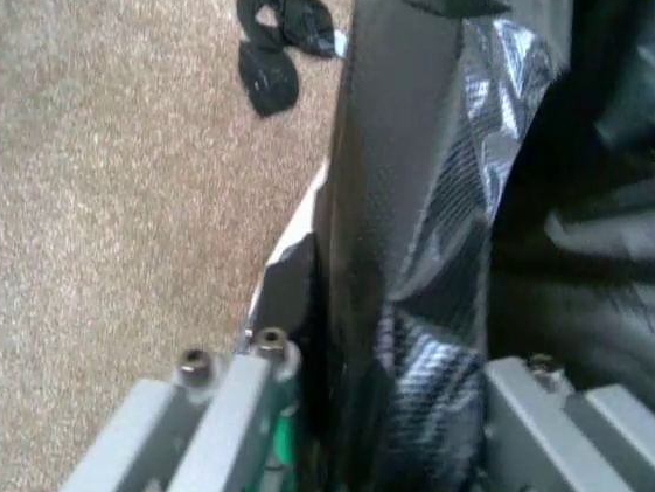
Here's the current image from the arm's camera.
camera depth of pixel 56,210: 28.2 centimeters
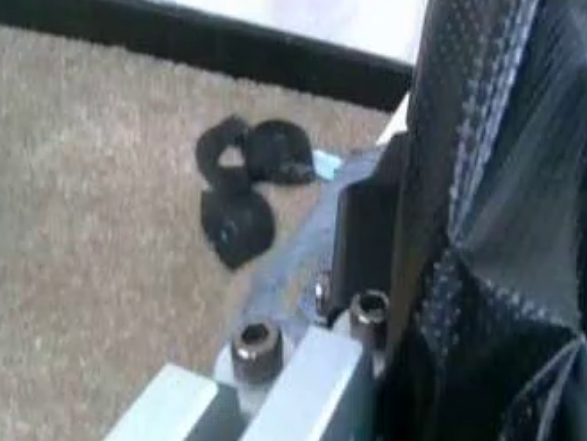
camera depth of the bag near 520,150: 7.9 centimeters
